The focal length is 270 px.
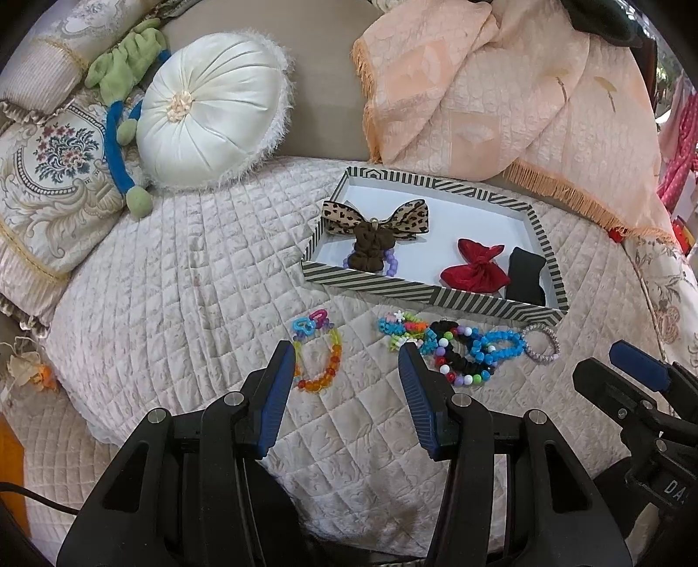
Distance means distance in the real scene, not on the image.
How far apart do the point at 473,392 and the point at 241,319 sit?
0.840 ft

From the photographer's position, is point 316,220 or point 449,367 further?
point 316,220

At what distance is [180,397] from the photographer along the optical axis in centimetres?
23.0

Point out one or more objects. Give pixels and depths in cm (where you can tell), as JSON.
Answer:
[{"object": "white round cushion", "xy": [210, 109], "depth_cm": 37.6}, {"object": "brown scrunchie", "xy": [371, 249], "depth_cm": 32.1}, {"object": "striped box", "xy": [395, 292], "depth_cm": 29.2}, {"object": "orange-yellow bead bracelet", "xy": [316, 362]}, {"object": "red bow", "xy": [473, 268], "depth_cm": 30.5}, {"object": "peach fringed throw", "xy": [515, 96], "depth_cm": 33.3}]

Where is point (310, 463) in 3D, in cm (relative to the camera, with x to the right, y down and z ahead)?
(-3.0, 15.4, 19.6)

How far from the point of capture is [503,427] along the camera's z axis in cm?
6.5

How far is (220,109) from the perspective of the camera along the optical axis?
1.233 ft

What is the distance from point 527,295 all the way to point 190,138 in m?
0.597

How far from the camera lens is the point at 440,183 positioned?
0.404 metres

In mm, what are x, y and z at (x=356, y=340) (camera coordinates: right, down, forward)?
(11, 55, 269)

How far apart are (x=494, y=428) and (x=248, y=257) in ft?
1.133

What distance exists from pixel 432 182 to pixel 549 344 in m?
0.304

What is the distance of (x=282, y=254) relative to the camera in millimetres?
352

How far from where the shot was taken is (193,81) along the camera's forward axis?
0.354 meters

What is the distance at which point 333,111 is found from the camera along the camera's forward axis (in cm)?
49.0

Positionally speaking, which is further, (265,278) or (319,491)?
(265,278)

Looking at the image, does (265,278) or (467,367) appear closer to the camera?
(467,367)

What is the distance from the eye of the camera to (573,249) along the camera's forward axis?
36.1 cm
